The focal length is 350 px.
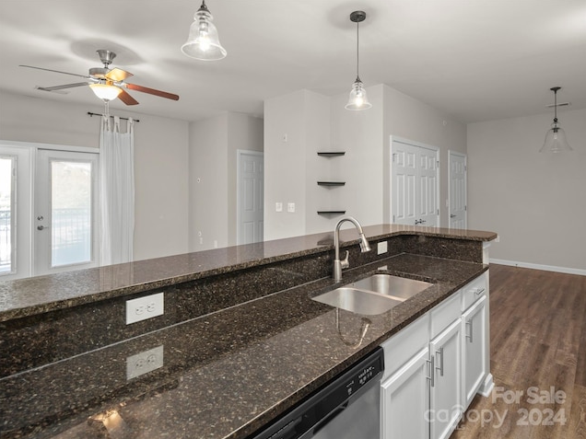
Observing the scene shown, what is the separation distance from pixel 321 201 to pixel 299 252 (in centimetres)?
294

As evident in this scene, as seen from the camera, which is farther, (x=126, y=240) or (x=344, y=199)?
(x=126, y=240)

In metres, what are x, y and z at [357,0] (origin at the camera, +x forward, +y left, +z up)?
(2.39, -0.44, 1.52)

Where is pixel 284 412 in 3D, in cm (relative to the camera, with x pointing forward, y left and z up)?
(84, 2, -47)

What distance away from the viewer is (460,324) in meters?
1.86

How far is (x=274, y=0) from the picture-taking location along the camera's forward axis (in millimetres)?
2383

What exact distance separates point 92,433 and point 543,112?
6967 mm

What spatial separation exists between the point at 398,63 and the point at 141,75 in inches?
110

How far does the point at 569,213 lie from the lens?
5.58m

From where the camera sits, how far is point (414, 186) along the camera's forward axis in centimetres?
486

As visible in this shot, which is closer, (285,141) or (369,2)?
(369,2)

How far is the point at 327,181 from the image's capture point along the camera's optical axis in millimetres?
4580

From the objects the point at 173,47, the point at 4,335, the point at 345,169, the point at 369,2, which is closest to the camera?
the point at 4,335

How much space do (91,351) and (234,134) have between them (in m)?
4.95

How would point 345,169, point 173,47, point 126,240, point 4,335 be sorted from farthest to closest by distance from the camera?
1. point 126,240
2. point 345,169
3. point 173,47
4. point 4,335

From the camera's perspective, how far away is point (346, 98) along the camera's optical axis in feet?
14.6

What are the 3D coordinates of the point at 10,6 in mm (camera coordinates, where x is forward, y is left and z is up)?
(2473, 2022, 1524)

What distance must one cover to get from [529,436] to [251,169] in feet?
16.0

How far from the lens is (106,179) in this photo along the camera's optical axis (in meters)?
5.22

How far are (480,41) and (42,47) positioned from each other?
3.92 metres

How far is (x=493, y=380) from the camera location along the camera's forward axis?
246 cm

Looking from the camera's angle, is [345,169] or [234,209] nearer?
[345,169]

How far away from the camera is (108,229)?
521 centimetres
